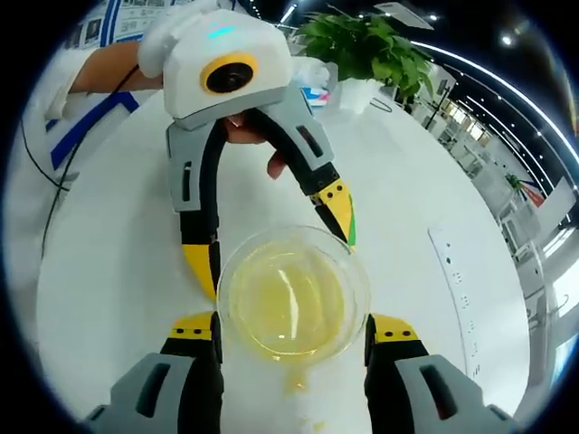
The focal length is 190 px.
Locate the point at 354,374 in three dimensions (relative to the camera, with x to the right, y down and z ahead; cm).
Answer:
(4.7, 12.9, 12.1)

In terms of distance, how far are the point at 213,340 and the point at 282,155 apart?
0.128 meters

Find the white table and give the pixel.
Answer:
(118, 271)

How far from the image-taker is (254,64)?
0.064 m

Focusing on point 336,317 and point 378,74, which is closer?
point 336,317

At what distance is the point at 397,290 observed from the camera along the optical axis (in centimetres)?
17.9

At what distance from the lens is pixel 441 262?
0.729 feet

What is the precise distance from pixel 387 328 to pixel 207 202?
0.126 m

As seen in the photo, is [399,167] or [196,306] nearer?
[196,306]

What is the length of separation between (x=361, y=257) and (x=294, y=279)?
0.299 feet

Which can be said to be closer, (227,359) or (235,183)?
(227,359)

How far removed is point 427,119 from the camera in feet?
9.100

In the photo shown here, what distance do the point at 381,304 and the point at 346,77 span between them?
1.535 ft

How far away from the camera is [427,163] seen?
43.4 centimetres

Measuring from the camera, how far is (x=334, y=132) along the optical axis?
0.352m

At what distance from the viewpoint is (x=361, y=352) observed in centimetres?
13.4

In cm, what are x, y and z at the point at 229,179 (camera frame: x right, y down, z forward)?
(-8.0, -5.1, 20.9)

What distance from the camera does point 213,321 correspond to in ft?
0.270
